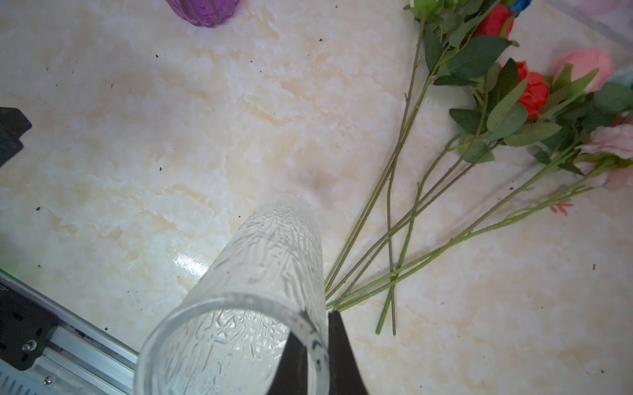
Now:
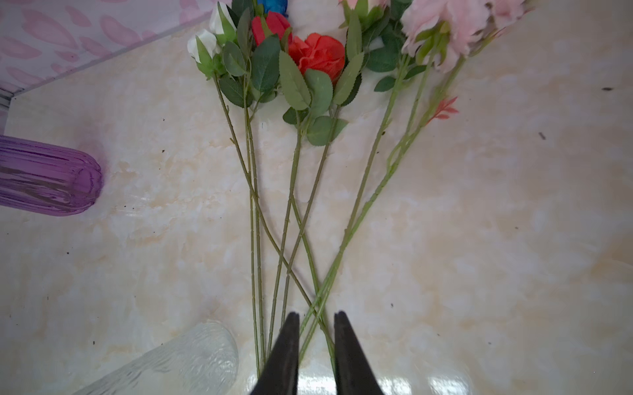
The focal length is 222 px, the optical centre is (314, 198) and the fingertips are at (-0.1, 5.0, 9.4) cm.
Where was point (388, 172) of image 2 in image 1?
[503, 221]
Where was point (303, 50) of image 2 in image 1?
[527, 83]
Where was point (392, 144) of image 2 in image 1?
[512, 201]
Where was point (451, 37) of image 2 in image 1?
[616, 170]
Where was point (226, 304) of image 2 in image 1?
[317, 223]
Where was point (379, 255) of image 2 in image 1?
[454, 268]
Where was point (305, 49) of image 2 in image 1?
[528, 83]
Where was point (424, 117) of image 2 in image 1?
[546, 202]
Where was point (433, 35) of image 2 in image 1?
[610, 159]
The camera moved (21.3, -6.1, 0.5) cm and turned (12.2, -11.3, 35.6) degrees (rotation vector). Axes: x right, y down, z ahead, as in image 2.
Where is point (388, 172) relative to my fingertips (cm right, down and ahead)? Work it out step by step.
In image 1: (503, 221)
Lens distortion: small
Without the rotation = (503, 221) rotated by (-12.2, 11.3, -35.6) degrees = (576, 122)
Disparity in x = 576 - 388 = 188 px
Pixels from centre = 576 - 314 = 262 px
Depth = (focal length * move right - pixels from centre * move ahead) / disparity = (222 * 21.3 - 262 * 0.5) / 188 = (4728.6 - 131) / 188 = 4597.6 / 188 = 24.5 cm
Right of the camera ~ 8.1 cm
Down from the camera ~ -2.6 cm
From the fingertips = (right, down, depth) - fingertips = (8.1, -2.6, 24.5) - (-0.1, 5.0, 9.4) = (8.2, -7.6, 15.1) cm
Between the fingers? no
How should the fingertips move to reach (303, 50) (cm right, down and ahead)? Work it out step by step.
In image 1: (527, 83)
Lens distortion: small
Without the rotation = (527, 83) rotated by (-12.2, 11.3, -35.6) degrees = (478, 7)
Disparity in x = 478 - 303 = 175 px
Pixels from centre = 478 - 314 = 164 px
Depth = (focal length * move right - pixels from centre * move ahead) / disparity = (222 * 21.3 - 164 * 0.5) / 175 = (4728.6 - 82) / 175 = 4646.6 / 175 = 26.6 cm
Right of the camera ~ -1.4 cm
Down from the camera ~ -16.6 cm
From the fingertips = (right, down, depth) - fingertips = (-1.4, -16.6, 26.6) - (-0.1, 5.0, 9.4) = (-1.3, -21.6, 17.2) cm
Between the fingers? no
